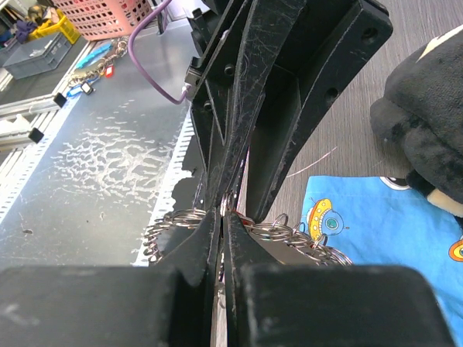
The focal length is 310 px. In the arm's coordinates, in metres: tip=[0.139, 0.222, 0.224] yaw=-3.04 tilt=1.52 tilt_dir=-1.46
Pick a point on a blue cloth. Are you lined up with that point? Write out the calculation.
Blue cloth: pixel (374, 219)
Spot straight below the gripper: (285, 318)
Error right in the picture: about 0.111 m
Error up in the picture: about 0.093 m
Picture right, in the arm's axes = (cos(yaw), sin(yaw)) = (cos(-3.04), sin(-3.04)) = (-0.995, -0.101)
Picture up, in the arm's axes = (-sin(yaw), cos(yaw)) = (0.101, -0.995)
Move = error right * picture right + error up * picture up = 0.111 * (-0.995, -0.101) + 0.093 * (0.101, -0.995) = (-0.101, -0.104) m
Goal = tip + move = (0.139, 0.222) + (-0.101, -0.104) = (0.038, 0.118) m
Distance to move = sqrt((-0.101)^2 + (-0.104)^2) = 0.145 m
Lined up (within 0.02 m)? 0.145 >= 0.02, so no
